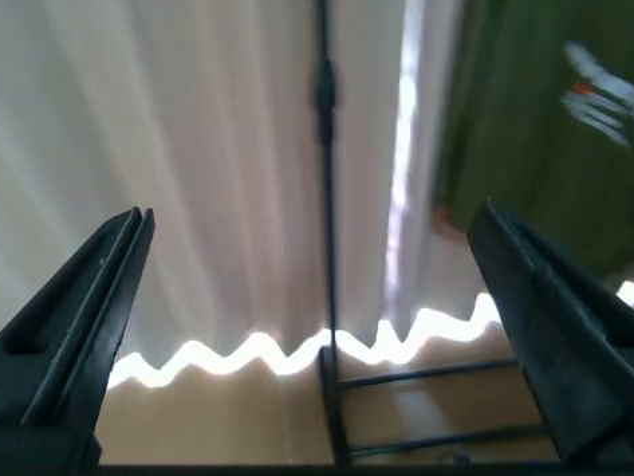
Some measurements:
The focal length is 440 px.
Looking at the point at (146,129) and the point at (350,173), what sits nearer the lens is the point at (146,129).
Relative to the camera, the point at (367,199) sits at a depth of seventy-nine centimetres.
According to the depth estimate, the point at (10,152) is sixty-two centimetres from the camera.
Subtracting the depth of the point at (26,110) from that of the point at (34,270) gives twenty-one centimetres.
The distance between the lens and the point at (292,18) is fifty-eight centimetres.
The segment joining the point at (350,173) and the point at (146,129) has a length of thirty-three centimetres.
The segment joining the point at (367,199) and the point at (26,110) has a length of fifty-five centimetres.
